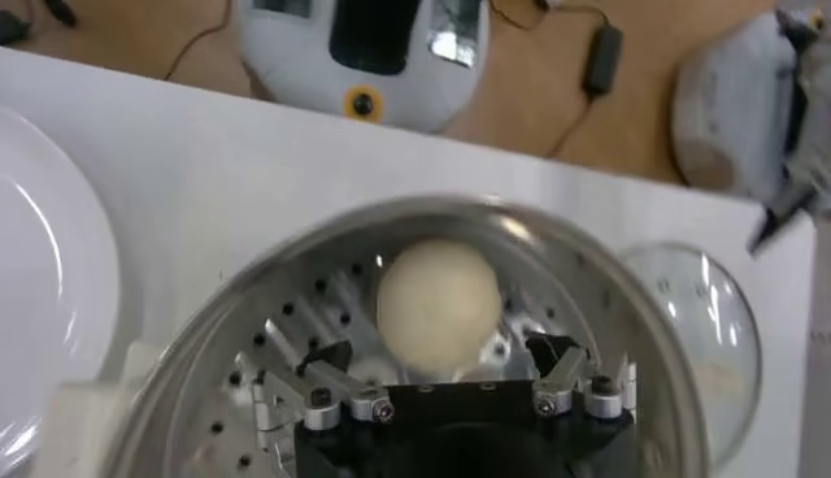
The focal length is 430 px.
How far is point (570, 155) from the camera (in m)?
1.321
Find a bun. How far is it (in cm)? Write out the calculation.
Pixel: (439, 298)
Edge pixels: (402, 363), (471, 248)
Apparent size = √((471 − 402)² + (363 − 248)²) = 134 px
True size ≈ 7.5 cm
Depth = focal length × true size ÷ apparent size = 430 × 7.5 ÷ 134 = 24.1 cm
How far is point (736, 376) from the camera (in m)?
0.492
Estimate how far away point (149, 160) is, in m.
0.355
